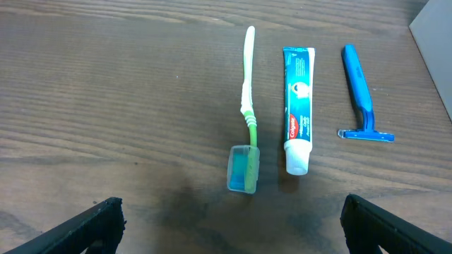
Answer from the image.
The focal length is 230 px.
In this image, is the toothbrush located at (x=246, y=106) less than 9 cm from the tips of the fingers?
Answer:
no
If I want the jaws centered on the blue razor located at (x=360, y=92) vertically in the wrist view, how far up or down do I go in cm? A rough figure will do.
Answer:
up: 1 cm
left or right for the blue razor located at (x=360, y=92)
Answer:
right
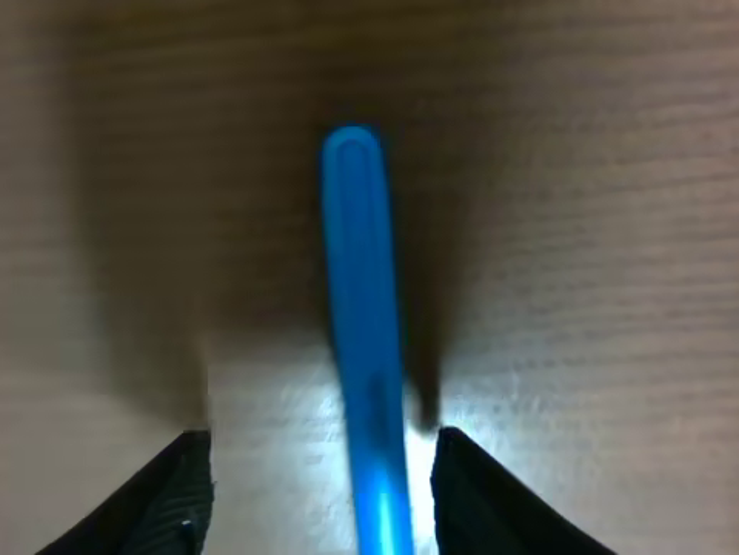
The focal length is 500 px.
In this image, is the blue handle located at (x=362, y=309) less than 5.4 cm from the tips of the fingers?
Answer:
yes
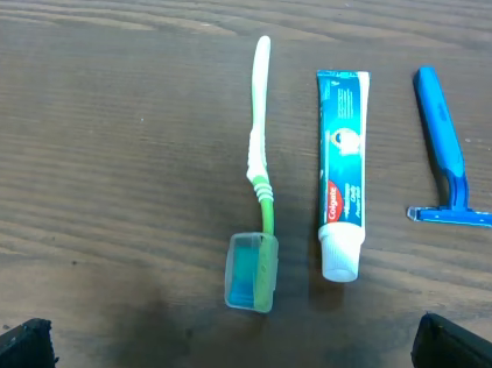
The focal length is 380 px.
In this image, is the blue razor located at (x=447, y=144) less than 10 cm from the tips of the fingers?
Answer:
no
